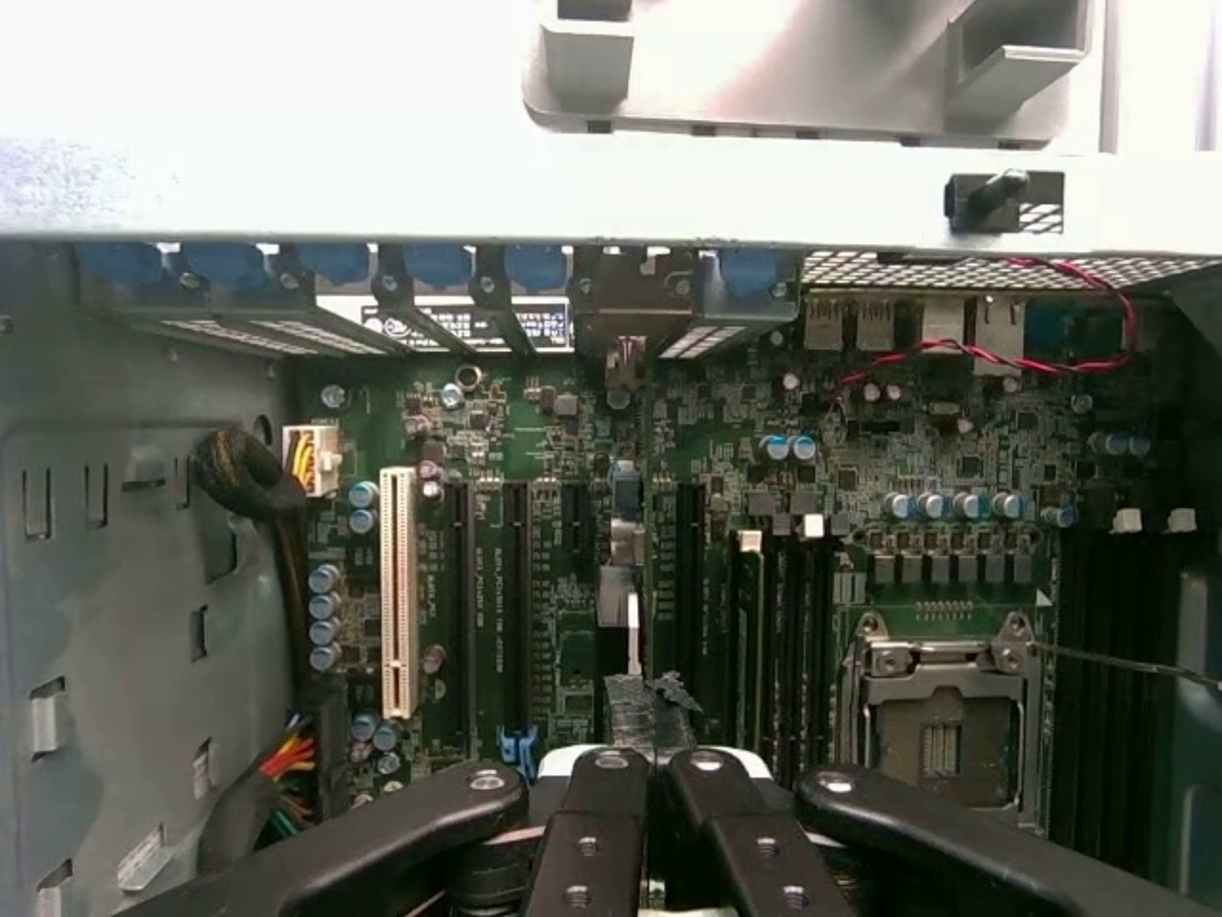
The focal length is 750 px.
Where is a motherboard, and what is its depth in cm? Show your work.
Pixel: (799, 530)
Edges: (310, 539), (1060, 566)
Size in pixels = √((1060 - 310)² + (566 - 539)²) = 750 px
Real size ≈ 27.4 cm
Distance from the camera = focal length × real size / size in pixels = 750 × 27.4 / 750 = 27.4 cm
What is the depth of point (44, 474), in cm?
14.7
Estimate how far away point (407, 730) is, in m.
0.270
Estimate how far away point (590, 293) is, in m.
0.155
